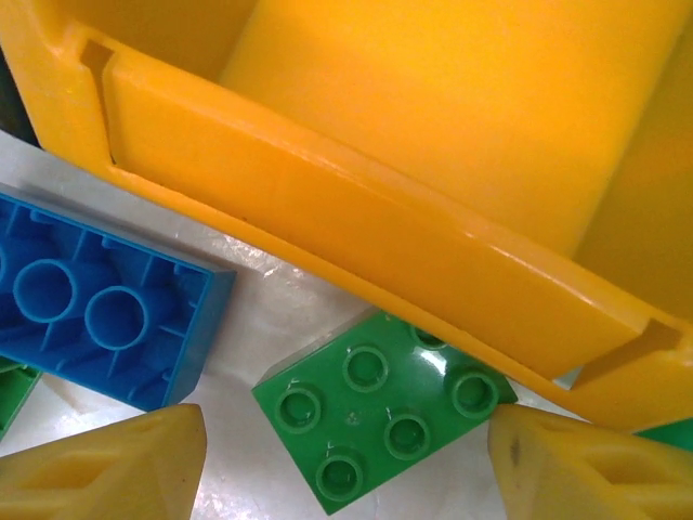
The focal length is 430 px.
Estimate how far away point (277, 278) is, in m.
0.109
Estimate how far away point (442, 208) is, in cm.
6.2
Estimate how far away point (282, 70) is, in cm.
10.4
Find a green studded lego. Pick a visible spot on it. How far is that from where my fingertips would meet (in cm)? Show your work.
Where the fingertips would meet: pixel (349, 425), depth ~ 9.3 cm
Green studded lego: pixel (362, 406), depth ~ 8.9 cm
Ahead = object depth - fingertip depth = 8.9 - 9.3 = -0.4 cm
Right of the fingertips ~ 0.3 cm
Down from the fingertips ~ -0.6 cm
Total distance = sqrt(ahead**2 + right**2 + down**2) = sqrt((-0.4)**2 + 0.3**2 + (-0.6)**2) = 0.8 cm
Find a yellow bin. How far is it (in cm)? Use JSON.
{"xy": [474, 163], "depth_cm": 10.5}
